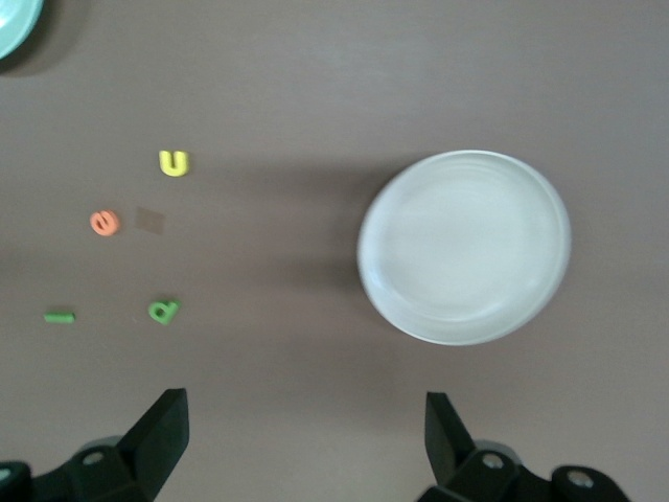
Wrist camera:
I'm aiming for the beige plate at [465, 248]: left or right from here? right
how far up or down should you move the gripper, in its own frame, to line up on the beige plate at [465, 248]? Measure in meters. up by 0.035
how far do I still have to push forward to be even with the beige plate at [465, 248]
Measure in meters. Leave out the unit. 0.250
